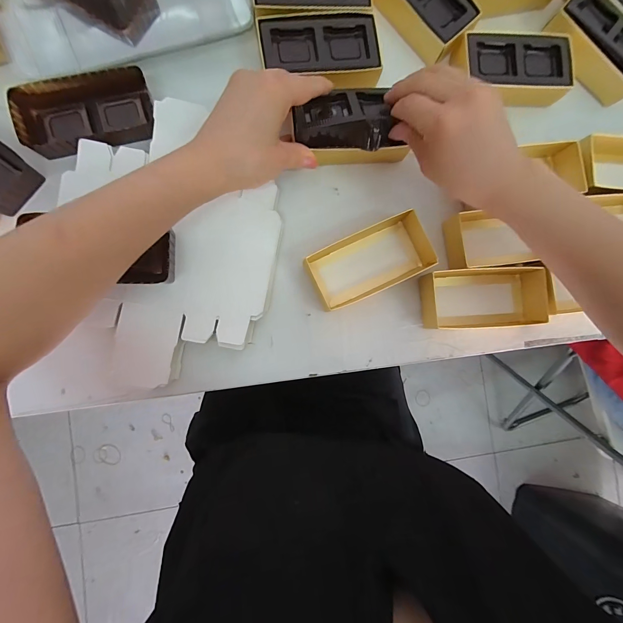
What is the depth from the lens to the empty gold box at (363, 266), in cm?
30.6
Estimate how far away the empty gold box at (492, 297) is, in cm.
31.5
